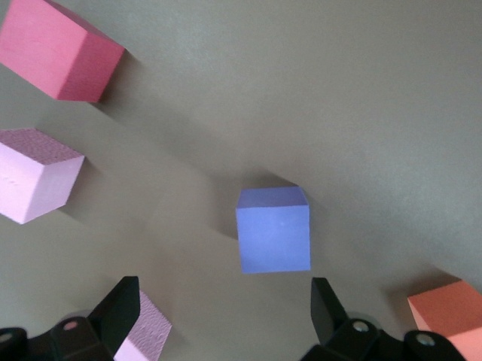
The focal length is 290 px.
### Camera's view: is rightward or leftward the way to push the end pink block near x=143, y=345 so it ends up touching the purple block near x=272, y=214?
rightward

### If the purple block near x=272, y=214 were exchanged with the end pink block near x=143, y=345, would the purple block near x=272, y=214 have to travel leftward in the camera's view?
yes

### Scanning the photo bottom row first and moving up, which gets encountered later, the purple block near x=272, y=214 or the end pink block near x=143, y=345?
the purple block

